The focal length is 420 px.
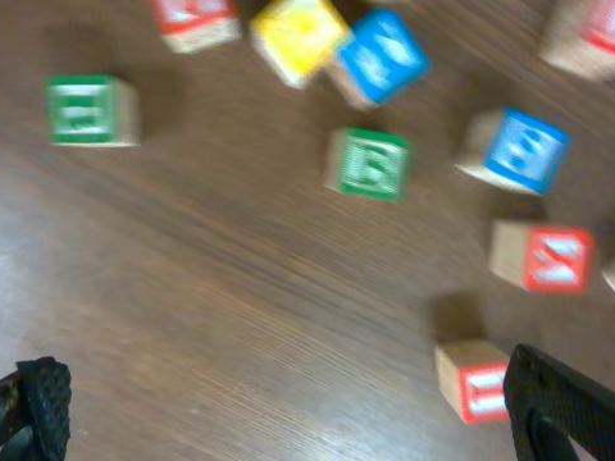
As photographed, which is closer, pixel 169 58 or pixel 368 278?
pixel 169 58

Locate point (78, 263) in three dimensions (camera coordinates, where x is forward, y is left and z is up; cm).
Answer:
(22.3, 12.8, -1.8)

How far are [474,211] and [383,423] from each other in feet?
0.446

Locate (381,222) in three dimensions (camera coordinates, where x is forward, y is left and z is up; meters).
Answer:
(0.235, -0.040, 0.005)

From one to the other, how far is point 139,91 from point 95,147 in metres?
0.038

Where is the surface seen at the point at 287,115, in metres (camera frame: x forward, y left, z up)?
(0.222, 0.011, 0.061)

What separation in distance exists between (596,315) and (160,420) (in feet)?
0.867

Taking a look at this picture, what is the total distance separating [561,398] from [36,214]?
243 mm

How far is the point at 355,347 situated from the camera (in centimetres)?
24.5

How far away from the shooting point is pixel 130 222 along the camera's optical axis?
0.222 metres

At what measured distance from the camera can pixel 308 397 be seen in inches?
9.73

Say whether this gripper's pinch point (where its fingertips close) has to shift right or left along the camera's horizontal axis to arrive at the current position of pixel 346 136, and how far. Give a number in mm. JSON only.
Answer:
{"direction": "right", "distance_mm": 26}

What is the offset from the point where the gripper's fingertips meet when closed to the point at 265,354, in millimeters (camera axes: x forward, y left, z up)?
(146, 16, -38)

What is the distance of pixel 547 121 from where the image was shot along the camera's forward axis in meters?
0.235

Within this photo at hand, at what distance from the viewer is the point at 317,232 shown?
0.763 ft

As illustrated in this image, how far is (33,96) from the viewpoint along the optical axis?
0.208 m

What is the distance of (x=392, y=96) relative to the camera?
0.225 metres

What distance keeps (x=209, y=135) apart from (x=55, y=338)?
14.7cm

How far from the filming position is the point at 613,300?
0.255 meters

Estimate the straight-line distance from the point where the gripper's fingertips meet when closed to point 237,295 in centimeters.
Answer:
14.3

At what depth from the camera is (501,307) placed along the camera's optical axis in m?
0.249

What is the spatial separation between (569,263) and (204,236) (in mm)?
187

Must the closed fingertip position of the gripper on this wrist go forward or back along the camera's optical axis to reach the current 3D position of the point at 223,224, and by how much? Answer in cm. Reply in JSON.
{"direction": "forward", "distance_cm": 13.2}

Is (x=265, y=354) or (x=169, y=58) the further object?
(x=265, y=354)
